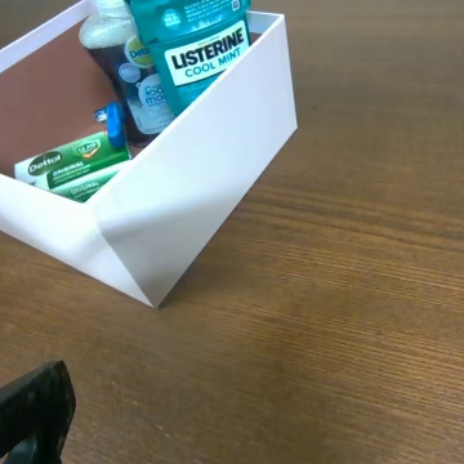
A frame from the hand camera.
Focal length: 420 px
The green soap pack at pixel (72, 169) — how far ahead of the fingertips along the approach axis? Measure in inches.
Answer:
approximately 9.0 inches
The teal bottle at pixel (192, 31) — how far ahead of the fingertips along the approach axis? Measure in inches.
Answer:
approximately 8.3 inches
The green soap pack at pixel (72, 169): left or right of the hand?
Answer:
left
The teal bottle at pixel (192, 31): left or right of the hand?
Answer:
left
